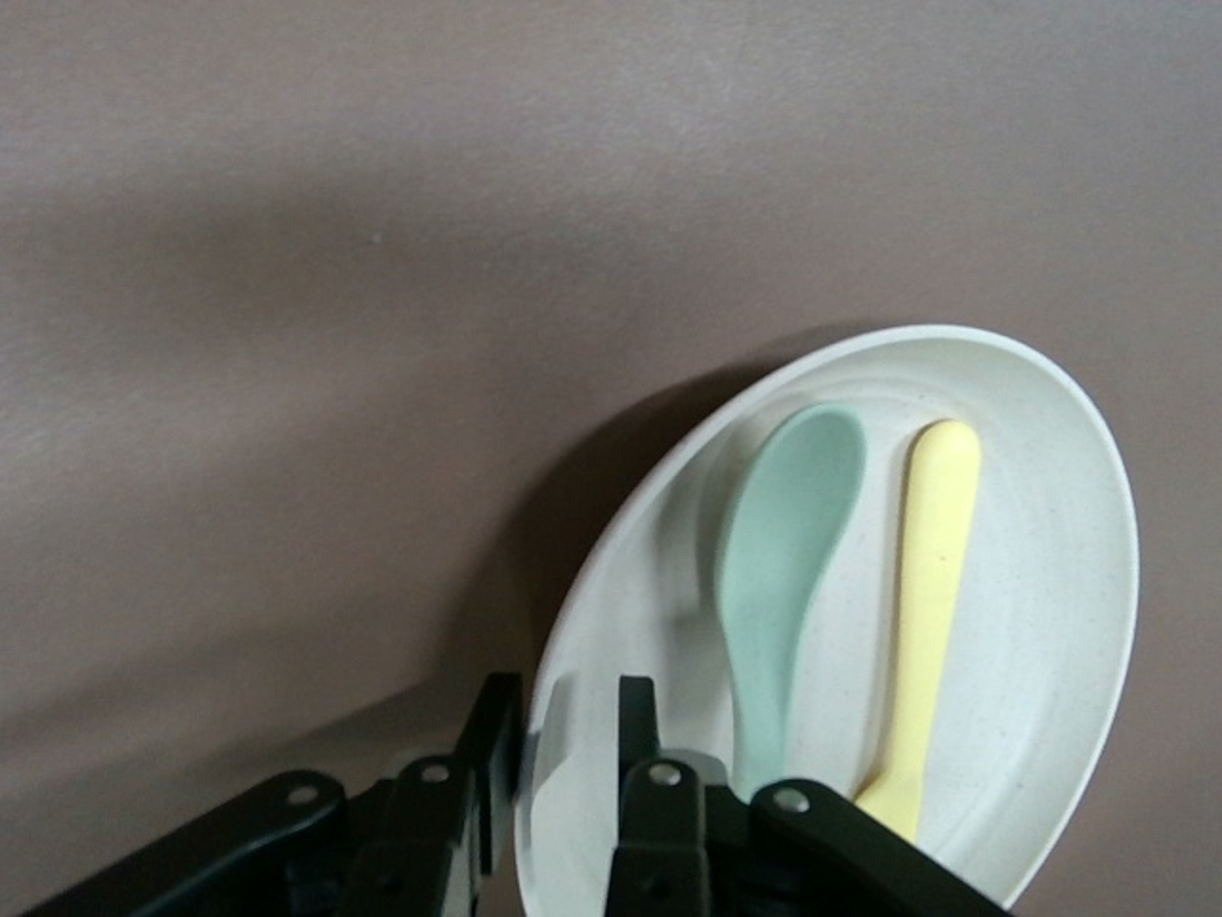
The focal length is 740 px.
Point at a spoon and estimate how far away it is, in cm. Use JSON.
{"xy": [799, 486], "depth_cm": 16.7}
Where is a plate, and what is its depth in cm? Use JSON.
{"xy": [1041, 640], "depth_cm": 23.4}
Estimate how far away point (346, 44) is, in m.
0.129
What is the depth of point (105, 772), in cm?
13.5
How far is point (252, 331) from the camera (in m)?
0.132
